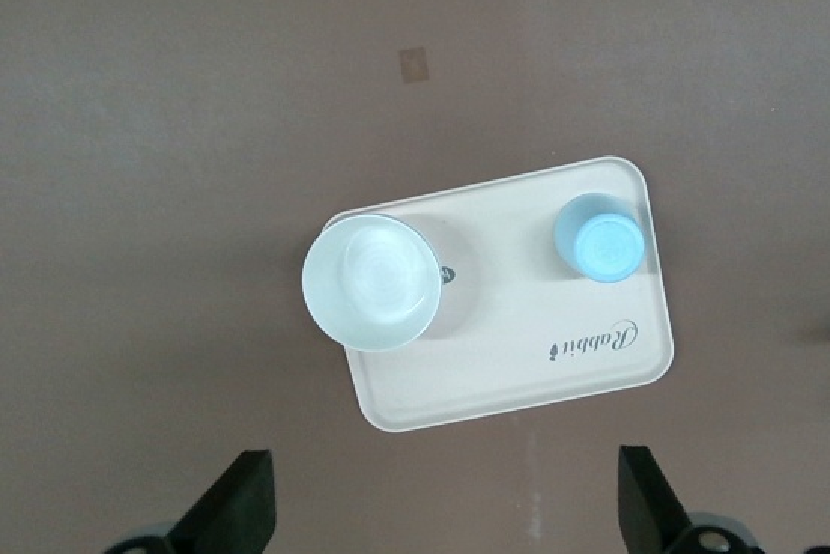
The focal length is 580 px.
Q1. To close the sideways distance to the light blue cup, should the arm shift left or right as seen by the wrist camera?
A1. right

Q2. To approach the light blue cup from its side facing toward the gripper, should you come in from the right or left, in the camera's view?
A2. left

